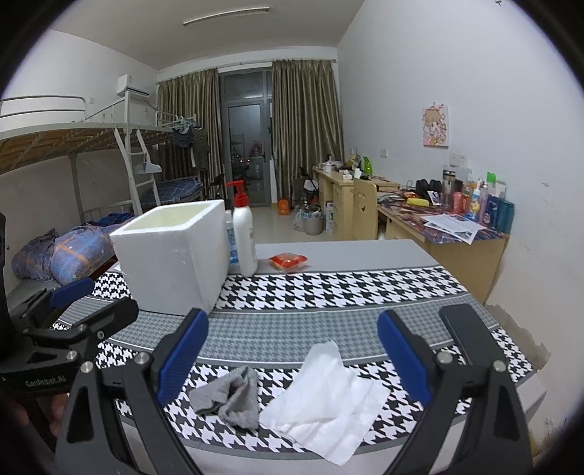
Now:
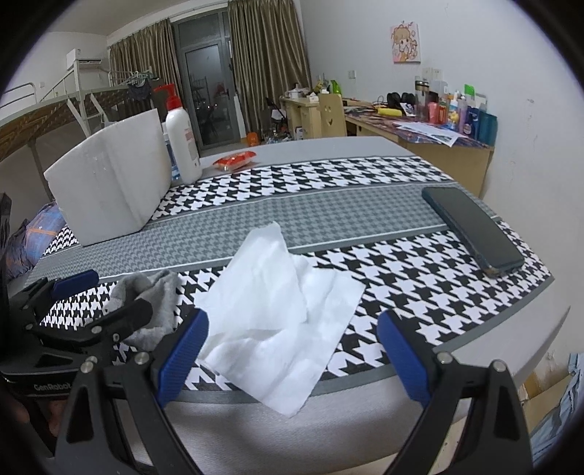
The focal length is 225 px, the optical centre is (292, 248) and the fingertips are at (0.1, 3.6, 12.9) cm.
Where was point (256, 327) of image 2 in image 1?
[322, 416]
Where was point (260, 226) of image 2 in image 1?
[319, 340]
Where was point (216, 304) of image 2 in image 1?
[296, 400]
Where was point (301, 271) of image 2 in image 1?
[350, 380]
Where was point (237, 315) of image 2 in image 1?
[310, 408]
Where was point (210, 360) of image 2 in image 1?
[292, 435]
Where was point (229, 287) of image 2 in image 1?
[304, 390]
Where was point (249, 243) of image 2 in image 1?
[316, 356]
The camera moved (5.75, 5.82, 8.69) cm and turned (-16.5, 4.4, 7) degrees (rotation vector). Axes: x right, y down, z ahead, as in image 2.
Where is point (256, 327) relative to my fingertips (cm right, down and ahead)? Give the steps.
In image 1: (322, 416)
Lens distortion: too large to triangulate
Estimated depth ~ 13.8 cm
Right of the camera ~ -2.3 cm
Down from the camera ~ 5.1 cm
Offset = (right, down, depth) - fingertips = (-2.3, 5.1, 13.8) - (0.1, 3.6, 12.9) = (-2.4, 1.5, 0.9) cm
Would the fingertips close on that exact spot? maybe
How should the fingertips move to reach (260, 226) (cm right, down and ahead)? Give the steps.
In image 1: (319, 340)
Lens distortion: small
With the camera's turn undone = (319, 340) rotated by (16.5, -4.4, -7) degrees = (307, 268)
Parallax in x = 307 - 260 = 47 px
Pixels from centre = 307 - 292 = 15 px
Depth = (focal length * move right - pixels from centre * move ahead) / parallax = (225 * 5.75 - 15 * 8.69) / 47 = (1293.75 - 130.35) / 47 = 1163.4 / 47 = 24.8 cm
Right of the camera = (x - centre x) * depth / focal length = (260 - 292) * 24.8 / 225 = -3.5 cm
Down from the camera = (y - centre y) * depth / focal length = (226 - 248) * 24.8 / 225 = -2.4 cm
Offset = (right, down, depth) - fingertips = (-3.5, -2.4, 24.8) - (0.1, 3.6, 12.9) = (-3.6, -6.0, 11.9) cm
Would the fingertips close on that exact spot? no
